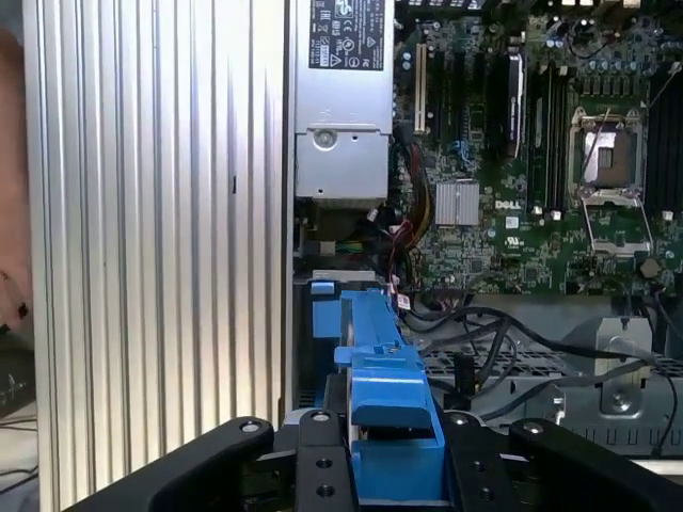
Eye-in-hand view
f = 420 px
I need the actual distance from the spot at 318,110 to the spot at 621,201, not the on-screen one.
approx 0.34 metres
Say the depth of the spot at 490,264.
Around 0.45 metres.
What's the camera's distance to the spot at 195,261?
About 0.48 metres from the camera.
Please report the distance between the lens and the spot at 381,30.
0.29 metres from the camera.
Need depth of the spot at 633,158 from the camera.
It's about 0.44 metres away.
